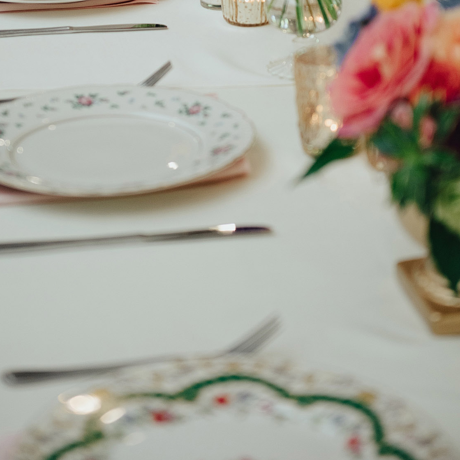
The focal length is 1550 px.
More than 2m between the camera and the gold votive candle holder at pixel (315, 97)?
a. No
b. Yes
a
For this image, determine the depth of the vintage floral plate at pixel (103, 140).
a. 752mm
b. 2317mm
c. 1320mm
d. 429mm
c
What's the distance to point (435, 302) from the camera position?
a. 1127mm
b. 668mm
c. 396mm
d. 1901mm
a
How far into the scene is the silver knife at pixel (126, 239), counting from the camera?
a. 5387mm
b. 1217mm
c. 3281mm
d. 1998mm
b
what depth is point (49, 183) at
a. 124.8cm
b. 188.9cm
a
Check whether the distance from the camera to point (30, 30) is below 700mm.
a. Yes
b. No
b
